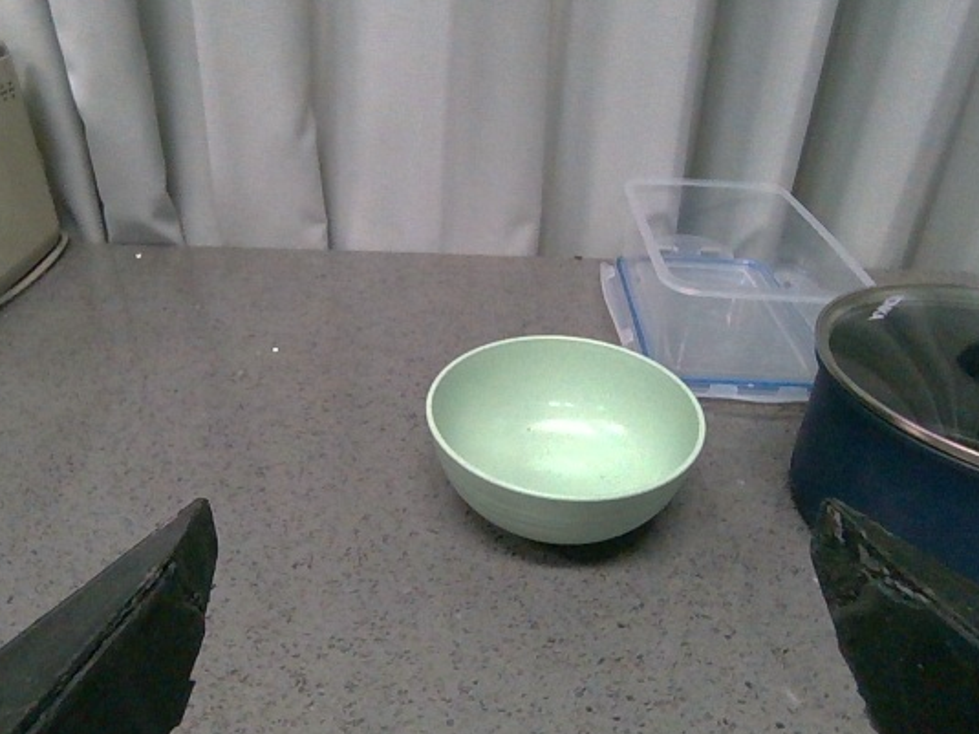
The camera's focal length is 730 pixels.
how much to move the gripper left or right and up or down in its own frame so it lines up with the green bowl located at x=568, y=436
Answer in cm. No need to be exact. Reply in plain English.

In the gripper frame, pointing the fingers straight at the green bowl located at x=568, y=436 calls for a shift of 6 cm right and 18 cm down.

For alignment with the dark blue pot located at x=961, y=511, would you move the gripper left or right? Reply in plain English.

Going by the photo, right.

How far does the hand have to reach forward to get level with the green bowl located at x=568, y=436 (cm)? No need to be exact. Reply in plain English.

Looks like 26 cm.

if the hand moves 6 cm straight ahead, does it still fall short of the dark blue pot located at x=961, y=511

Yes.

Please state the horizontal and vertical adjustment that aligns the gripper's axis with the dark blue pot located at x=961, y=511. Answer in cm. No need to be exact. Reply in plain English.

The gripper should go 20 cm right and 13 cm down.

